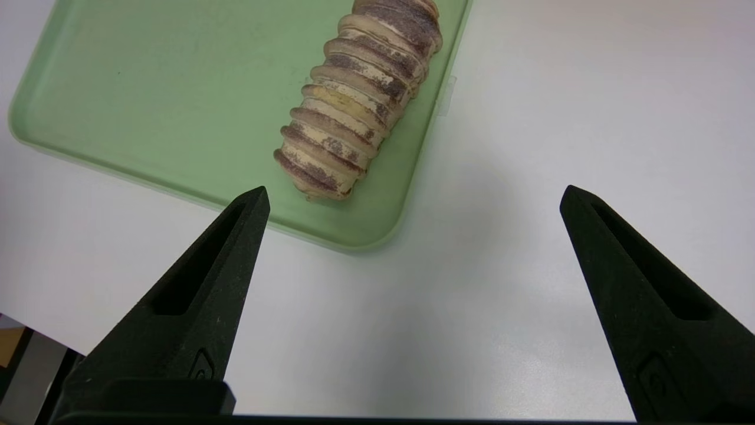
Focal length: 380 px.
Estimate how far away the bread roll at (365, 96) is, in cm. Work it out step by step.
Real span ≈ 6.4 cm
Edges: (315, 66), (400, 118)
Apparent span = √((400 - 315)² + (118 - 66)²) = 100 px
Distance = focal length × real span / apparent span = 380 × 6.4 / 100 = 24.3 cm
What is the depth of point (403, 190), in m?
0.263
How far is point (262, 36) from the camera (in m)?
0.313
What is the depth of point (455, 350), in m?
0.238
